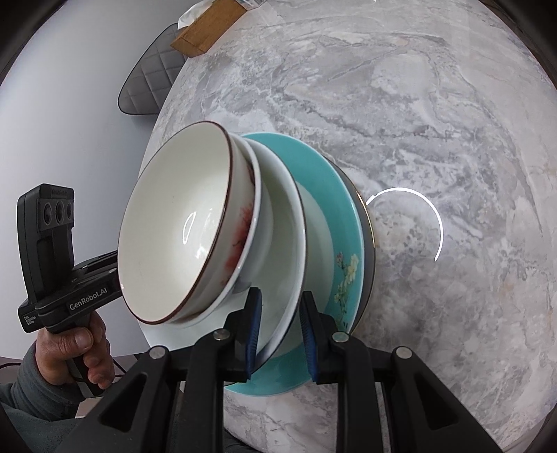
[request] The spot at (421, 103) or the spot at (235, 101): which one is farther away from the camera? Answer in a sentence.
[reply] Measured from the camera, the farther of the spot at (421, 103) and the spot at (235, 101) is the spot at (235, 101).
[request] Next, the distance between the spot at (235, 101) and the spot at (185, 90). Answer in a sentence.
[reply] Measured point to point, the spot at (235, 101) and the spot at (185, 90) are 9.8 inches apart.
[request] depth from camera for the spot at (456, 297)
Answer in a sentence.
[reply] From the viewpoint of this photo, the spot at (456, 297) is 4.1 inches away.
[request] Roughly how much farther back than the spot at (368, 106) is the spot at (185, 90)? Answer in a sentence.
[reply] Behind the spot at (368, 106), at a greater camera distance, sits the spot at (185, 90), by 8.6 inches.
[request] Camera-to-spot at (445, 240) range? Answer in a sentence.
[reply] The camera sees the spot at (445, 240) at a depth of 4.4 inches.
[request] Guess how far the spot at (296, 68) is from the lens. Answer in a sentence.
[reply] The depth of the spot at (296, 68) is 7.7 inches.
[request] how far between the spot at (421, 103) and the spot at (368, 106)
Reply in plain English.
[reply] Straight-line distance, the spot at (421, 103) to the spot at (368, 106): 1.9 inches.
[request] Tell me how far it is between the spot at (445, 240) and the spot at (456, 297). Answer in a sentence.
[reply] A string stretched from the spot at (445, 240) to the spot at (456, 297) would measure 1.5 inches.
